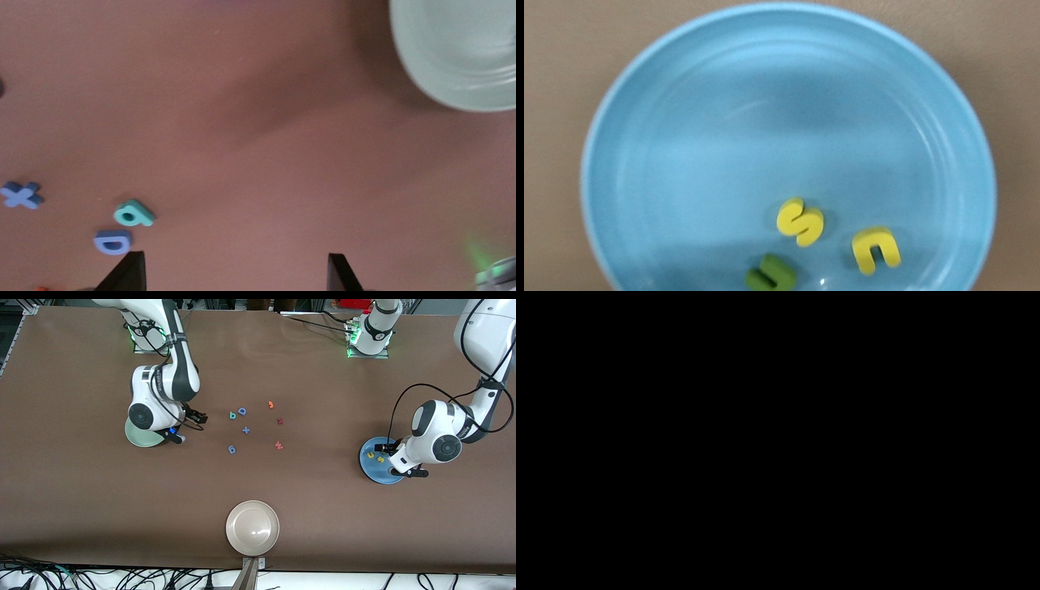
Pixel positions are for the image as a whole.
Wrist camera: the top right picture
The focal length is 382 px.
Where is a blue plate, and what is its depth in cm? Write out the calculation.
Location: (679, 107)
Opposite edges: (581, 192), (995, 192)
Span in pixels = 995 - 581 = 414 px
Actual span ≈ 19.4 cm
Depth = focal length * actual span / span in pixels = 382 * 19.4 / 414 = 17.9 cm
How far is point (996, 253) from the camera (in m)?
0.214
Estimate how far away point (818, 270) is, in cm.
21.6
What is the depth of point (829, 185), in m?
0.197
